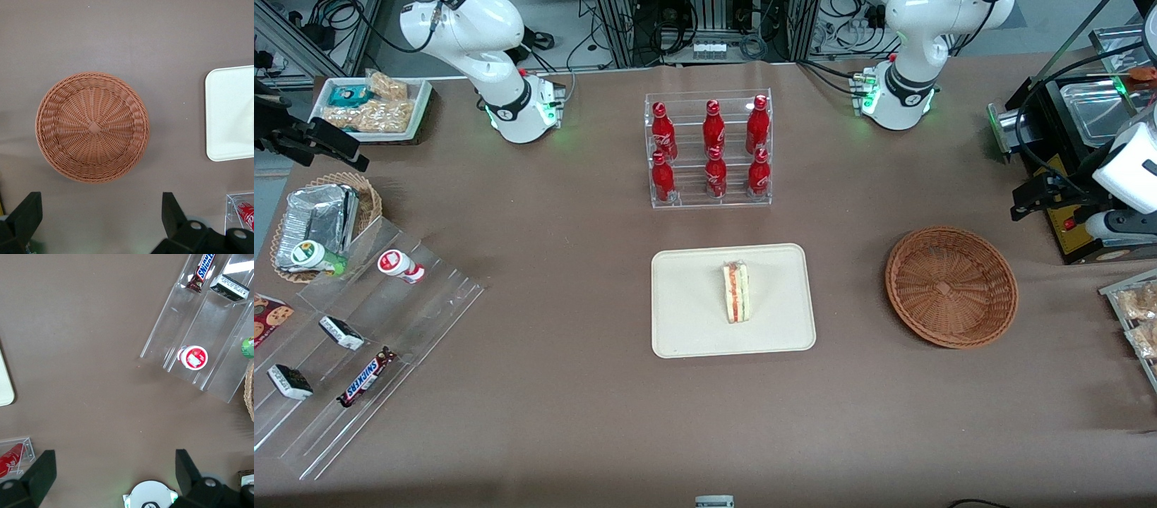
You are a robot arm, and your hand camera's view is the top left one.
- approach-axis distance from fingertips to the round reddish-brown basket at [92, 127]: 16 inches
- gripper lateral delta to the round reddish-brown basket at [92, 127]: 2 inches left
